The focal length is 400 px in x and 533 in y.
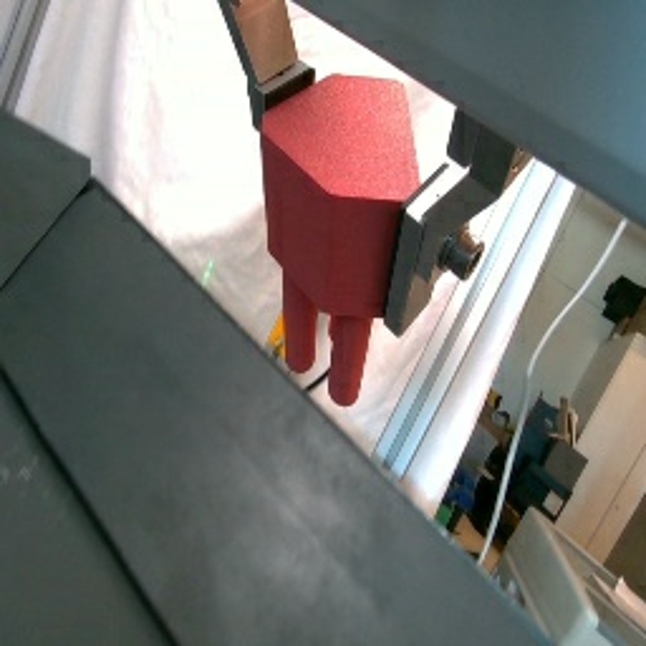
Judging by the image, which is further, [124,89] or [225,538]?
[124,89]

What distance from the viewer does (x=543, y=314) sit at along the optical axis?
4307 mm

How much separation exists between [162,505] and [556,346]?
196.11 inches

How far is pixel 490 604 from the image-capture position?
33.9cm

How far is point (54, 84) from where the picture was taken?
78.0cm

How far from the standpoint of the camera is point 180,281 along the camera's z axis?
49.2 centimetres

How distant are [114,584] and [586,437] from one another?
4.097 meters

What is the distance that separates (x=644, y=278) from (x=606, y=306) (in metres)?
0.393

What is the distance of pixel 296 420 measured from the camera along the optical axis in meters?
0.412

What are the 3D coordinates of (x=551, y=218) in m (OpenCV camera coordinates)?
(0.255, -0.087, 0.423)

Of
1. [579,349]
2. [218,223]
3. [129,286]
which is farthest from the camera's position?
[579,349]

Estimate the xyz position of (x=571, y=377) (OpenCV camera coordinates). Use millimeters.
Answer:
(2822, 429, 4316)

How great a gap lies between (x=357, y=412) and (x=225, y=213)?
0.285 metres

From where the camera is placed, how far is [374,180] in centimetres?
12.7

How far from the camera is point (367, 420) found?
0.499 m

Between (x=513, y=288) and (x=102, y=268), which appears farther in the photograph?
(x=102, y=268)

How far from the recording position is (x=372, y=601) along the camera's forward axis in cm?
33.2

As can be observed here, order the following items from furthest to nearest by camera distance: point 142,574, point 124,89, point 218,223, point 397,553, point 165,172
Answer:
1. point 124,89
2. point 165,172
3. point 218,223
4. point 397,553
5. point 142,574

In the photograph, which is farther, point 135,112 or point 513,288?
point 135,112

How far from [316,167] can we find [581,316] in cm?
530.1

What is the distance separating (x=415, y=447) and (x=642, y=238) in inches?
201.39

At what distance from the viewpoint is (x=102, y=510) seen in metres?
0.346

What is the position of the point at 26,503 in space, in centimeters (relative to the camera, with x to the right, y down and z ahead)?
(-24.0, 11.1, 32.5)
